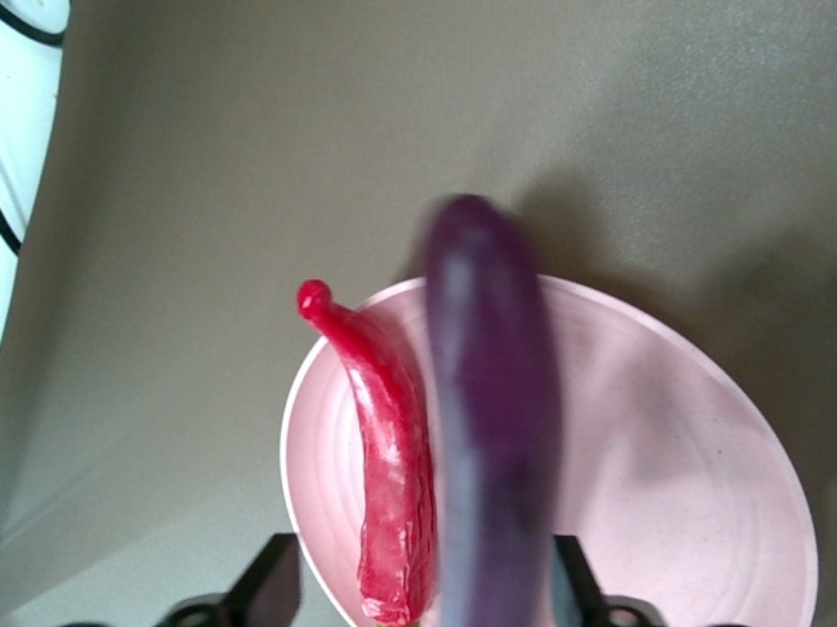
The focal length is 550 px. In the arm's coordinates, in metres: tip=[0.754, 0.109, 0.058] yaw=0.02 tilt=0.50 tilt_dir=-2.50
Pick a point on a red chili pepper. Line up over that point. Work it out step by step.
Red chili pepper: at (401, 516)
Where the gripper would land: (449, 522)
Offset right in the picture ≈ -0.031 m
Offset up in the picture ≈ -0.022 m
Picture right, in the arm's axes = (cos(yaw), sin(yaw)) = (cos(0.02), sin(0.02)) = (1.000, 0.020)
Picture up, in the arm's axes = (-sin(yaw), cos(yaw)) = (-0.020, 1.000)
Move = offset right · picture right + offset up · picture up = -0.031 · (1.000, 0.020) + (-0.022) · (-0.020, 1.000) = (-0.031, -0.023) m
New position = tip + move = (0.754, 0.109) + (-0.031, -0.023) = (0.723, 0.086) m
Length of the move = √((-0.031)² + (-0.023)²) = 0.039 m
Lined up already (within 0.02 m)? 0.039 ≥ 0.02, so no
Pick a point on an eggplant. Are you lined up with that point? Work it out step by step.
Eggplant: at (489, 327)
Where the gripper would land: (449, 522)
Offset right in the picture ≈ 0.012 m
Offset up in the picture ≈ 0.067 m
Picture right, in the arm's axes = (cos(yaw), sin(yaw)) = (cos(0.02), sin(0.02)) = (1.000, 0.020)
Picture up, in the arm's axes = (-sin(yaw), cos(yaw)) = (-0.020, 1.000)
Move = offset right · picture right + offset up · picture up = 0.012 · (1.000, 0.020) + 0.067 · (-0.020, 1.000) = (0.011, 0.067) m
New position = tip + move = (0.754, 0.109) + (0.011, 0.067) = (0.765, 0.176) m
Length of the move = √(0.011² + 0.067²) = 0.068 m
Lined up (within 0.02 m)? 0.068 ≥ 0.02, so no
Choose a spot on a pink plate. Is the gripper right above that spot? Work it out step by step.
Pink plate: at (686, 506)
Where the gripper would land: (449, 522)
Offset right in the picture ≈ 0.071 m
Offset up in the picture ≈ -0.005 m, ignoring height (the point only appears above the landing spot because of the viewpoint)
Picture right, in the arm's axes = (cos(yaw), sin(yaw)) = (cos(0.02), sin(0.02)) = (1.000, 0.020)
Picture up, in the arm's axes = (-sin(yaw), cos(yaw)) = (-0.020, 1.000)
Move = offset right · picture right + offset up · picture up = 0.071 · (1.000, 0.020) + (-0.005) · (-0.020, 1.000) = (0.071, -0.004) m
New position = tip + move = (0.754, 0.109) + (0.071, -0.004) = (0.825, 0.105) m
Length of the move = √(0.071² + (-0.004)²) = 0.071 m
Lined up (within 0.02 m)? 0.071 ≥ 0.02, so no
